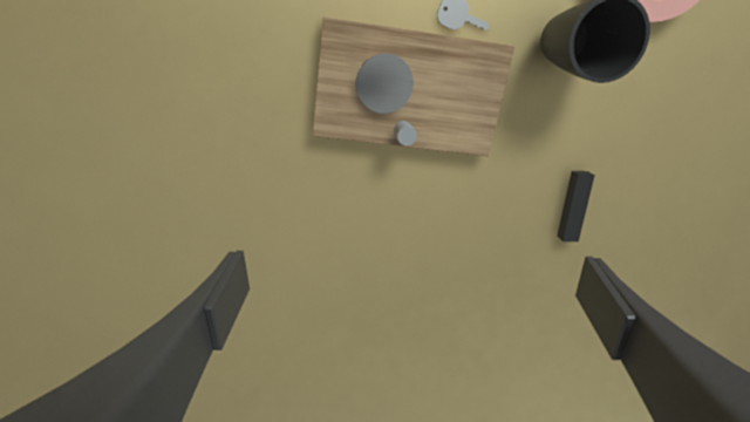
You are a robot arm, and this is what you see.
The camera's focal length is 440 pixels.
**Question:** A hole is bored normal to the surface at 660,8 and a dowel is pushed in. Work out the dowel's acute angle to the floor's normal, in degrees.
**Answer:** roughly 0°

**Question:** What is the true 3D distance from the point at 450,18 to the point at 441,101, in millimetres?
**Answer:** roughly 71 mm

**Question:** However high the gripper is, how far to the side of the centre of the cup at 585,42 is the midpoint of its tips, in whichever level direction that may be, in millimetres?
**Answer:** roughly 200 mm

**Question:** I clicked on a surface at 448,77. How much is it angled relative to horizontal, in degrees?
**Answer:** roughly 0°

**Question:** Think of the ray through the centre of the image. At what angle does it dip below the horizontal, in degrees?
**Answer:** roughly 68°

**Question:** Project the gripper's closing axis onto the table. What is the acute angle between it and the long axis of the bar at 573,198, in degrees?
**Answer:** roughly 87°

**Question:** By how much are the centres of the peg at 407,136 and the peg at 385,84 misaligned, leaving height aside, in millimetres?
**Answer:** roughly 45 mm

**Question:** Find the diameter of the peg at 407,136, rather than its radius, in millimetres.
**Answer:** roughly 17 mm

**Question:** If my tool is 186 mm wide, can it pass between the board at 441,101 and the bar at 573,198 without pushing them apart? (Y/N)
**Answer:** N

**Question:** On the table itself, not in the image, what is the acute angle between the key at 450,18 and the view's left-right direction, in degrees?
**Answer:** roughly 21°

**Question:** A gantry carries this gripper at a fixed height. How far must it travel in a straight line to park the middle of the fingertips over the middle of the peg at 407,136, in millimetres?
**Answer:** roughly 42 mm

